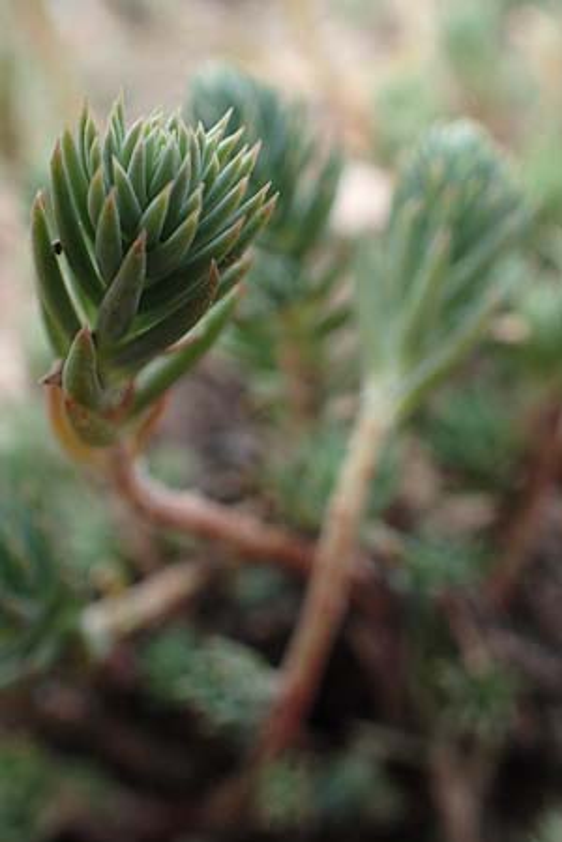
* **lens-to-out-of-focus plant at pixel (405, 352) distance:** 0.14m
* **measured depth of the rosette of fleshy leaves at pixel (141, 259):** 0.10m
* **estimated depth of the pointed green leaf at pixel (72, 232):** 0.11m
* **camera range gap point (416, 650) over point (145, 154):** 0.06m
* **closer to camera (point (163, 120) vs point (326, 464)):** point (163, 120)
